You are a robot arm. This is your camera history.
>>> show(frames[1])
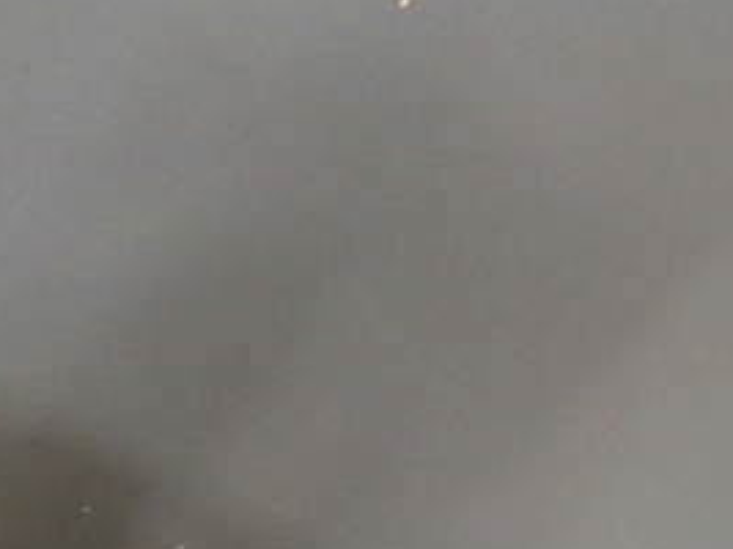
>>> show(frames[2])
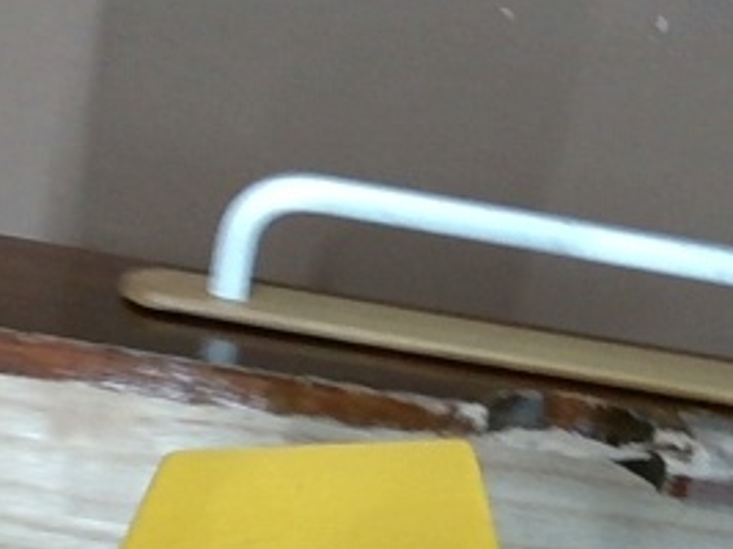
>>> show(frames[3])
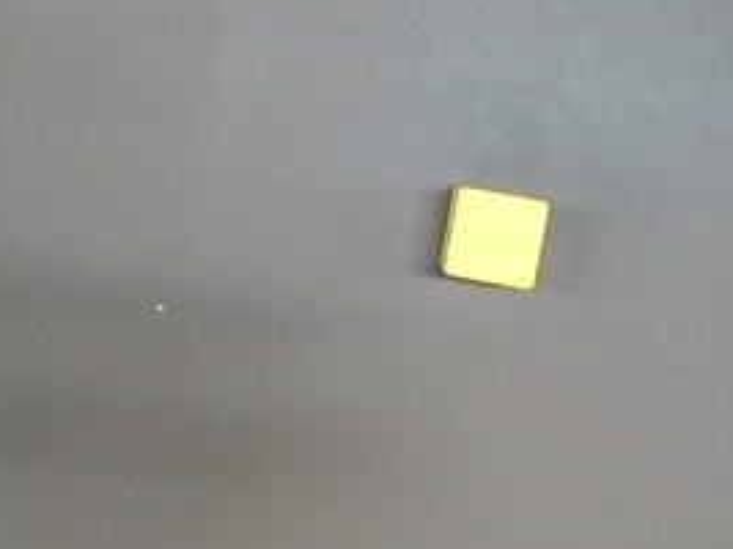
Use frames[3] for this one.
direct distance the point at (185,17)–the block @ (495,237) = 220 millimeters
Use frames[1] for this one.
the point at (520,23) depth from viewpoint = 503 millimeters
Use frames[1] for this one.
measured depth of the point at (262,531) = 582 millimeters
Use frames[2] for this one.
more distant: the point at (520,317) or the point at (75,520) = the point at (520,317)
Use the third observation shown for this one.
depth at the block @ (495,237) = 585 millimeters
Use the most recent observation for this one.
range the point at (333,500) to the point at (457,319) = 133 millimeters
